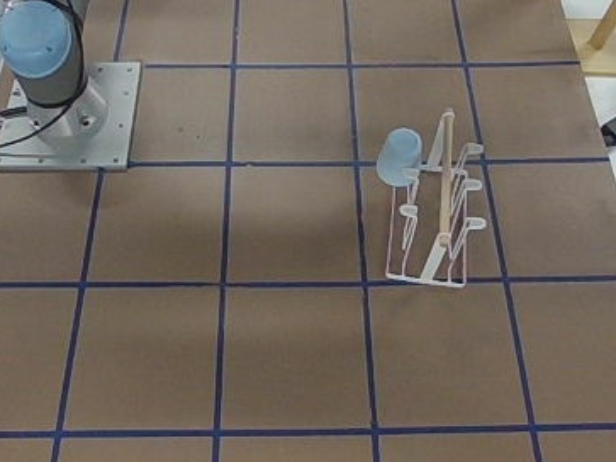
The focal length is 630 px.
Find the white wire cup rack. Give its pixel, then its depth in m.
(430, 216), 1.114 m
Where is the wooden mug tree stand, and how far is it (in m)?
(610, 43), 1.396 m
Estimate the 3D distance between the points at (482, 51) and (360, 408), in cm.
77.6
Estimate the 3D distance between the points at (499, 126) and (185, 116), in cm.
61.5
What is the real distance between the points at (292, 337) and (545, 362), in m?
0.40
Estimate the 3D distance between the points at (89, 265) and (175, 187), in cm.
20.6
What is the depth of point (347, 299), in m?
1.05
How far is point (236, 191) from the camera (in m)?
1.15
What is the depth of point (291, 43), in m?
1.33
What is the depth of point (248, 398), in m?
0.97
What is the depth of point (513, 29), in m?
1.34
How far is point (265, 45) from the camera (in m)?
1.33
